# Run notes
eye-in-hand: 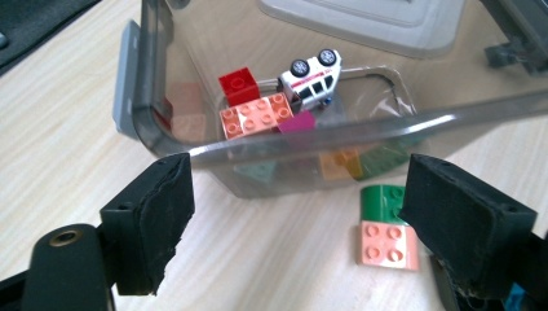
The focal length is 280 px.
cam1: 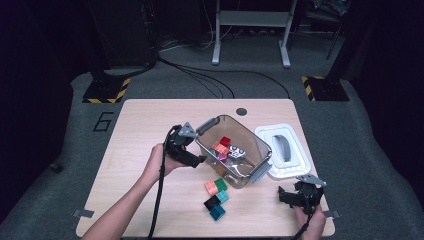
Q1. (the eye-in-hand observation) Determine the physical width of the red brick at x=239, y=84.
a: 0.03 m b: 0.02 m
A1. a: 0.03 m

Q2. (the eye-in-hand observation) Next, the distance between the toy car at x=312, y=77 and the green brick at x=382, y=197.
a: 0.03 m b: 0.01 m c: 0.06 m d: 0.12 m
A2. d: 0.12 m

